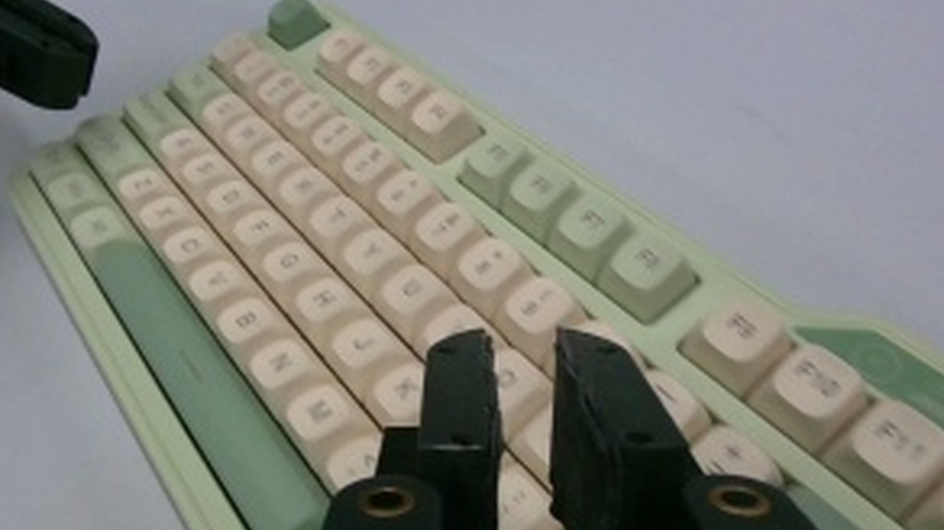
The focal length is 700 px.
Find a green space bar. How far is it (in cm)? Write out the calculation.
Location: (279, 496)
Endpoints: (180, 416), (242, 375)
Span in pixels = sqrt((242 - 180)^2 + (416 - 375)^2) = 74 px
True span ≈ 1.8 cm
Distance from the camera = focal length * true span / span in pixels = 700 * 1.8 / 74 = 17.0 cm
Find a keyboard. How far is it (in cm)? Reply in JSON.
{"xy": [308, 214], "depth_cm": 20.6}
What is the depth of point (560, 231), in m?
0.181
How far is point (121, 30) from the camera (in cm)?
34.8
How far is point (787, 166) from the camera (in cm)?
23.7
